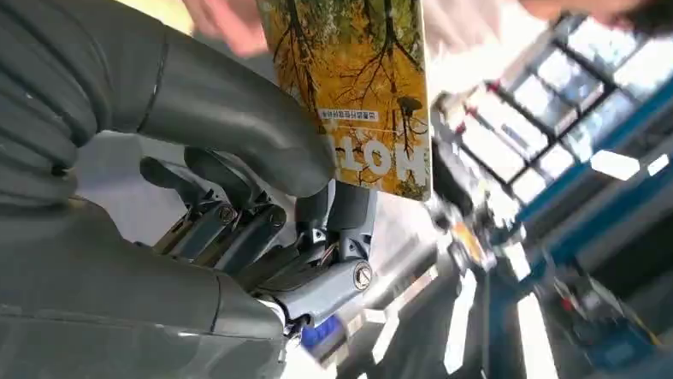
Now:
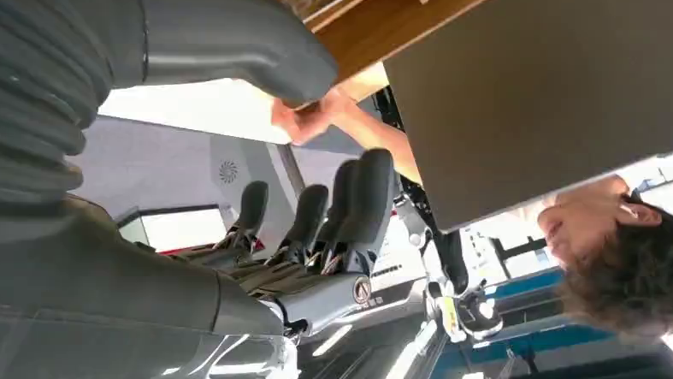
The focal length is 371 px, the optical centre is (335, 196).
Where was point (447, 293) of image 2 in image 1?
[457, 222]
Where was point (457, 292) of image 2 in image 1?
[465, 215]
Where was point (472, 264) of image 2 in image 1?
[467, 182]
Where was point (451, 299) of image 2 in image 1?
[464, 227]
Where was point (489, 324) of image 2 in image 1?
[512, 234]
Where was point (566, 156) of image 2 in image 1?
out of view
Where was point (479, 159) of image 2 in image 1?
out of view
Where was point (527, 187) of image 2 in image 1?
out of view
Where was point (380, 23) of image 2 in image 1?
out of view
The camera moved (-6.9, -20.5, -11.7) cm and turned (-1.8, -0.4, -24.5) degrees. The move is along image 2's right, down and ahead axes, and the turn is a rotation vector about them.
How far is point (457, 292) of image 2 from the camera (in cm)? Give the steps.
Match in image 1: (465, 215)
Lens distortion: small
With the camera's turn undone = (465, 215) rotated by (1.8, 0.4, 24.5) degrees = (450, 256)
Parallax in y = 256 - 292 = -36 px
Pixels from centre = 256 - 196 = 60 px
Depth = (focal length · move down - pixels from centre · move ahead) / parallax = (371 · (-20.5) - 60 · (-11.7)) / (-36) = (-7605.5 - (-702)) / (-36) = -6903.5 / (-36) = 191.8 cm
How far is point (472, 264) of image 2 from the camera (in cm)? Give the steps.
Match in image 1: (467, 182)
Lens distortion: small
With the camera's turn undone = (467, 182) rotated by (1.8, 0.4, 24.5) degrees = (466, 227)
Parallax in y = 227 - 264 = -37 px
Pixels from centre = 227 - 196 = 31 px
Depth = (focal length · move down - pixels from centre · move ahead) / parallax = (371 · (-20.5) - 31 · (-11.7)) / (-37) = (-7605.5 - (-362.7)) / (-37) = -7242.8 / (-37) = 195.8 cm
